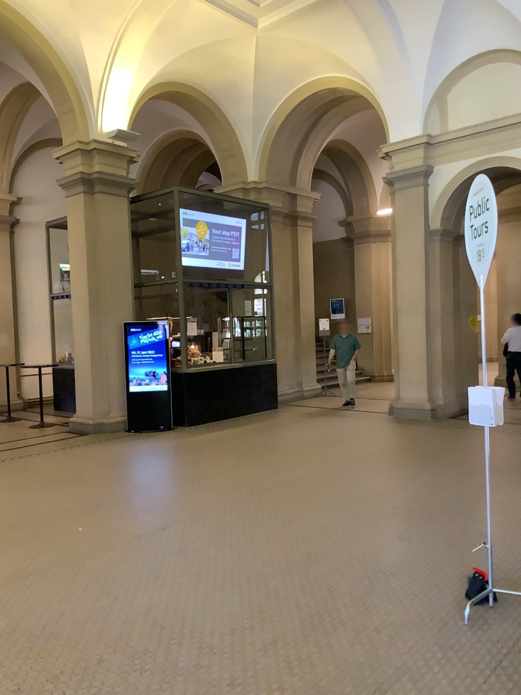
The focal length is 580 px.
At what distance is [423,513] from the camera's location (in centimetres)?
481

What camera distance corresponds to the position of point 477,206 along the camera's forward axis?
127 inches

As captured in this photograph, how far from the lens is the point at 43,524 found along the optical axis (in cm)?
485

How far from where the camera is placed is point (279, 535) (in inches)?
178

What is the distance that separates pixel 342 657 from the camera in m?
2.87

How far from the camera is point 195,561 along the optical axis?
4043mm

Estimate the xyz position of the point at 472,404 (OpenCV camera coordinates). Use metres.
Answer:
(1.20, 0.37, 3.26)

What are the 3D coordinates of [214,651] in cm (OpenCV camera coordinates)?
(-23, 159, 295)

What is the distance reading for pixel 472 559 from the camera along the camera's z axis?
12.7 feet

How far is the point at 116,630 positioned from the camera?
317 centimetres

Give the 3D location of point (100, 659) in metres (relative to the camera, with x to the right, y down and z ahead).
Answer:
(-0.80, 1.61, 2.90)

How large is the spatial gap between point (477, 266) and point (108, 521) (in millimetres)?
3583

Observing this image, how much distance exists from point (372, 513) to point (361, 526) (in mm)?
335

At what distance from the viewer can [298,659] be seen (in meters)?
2.86
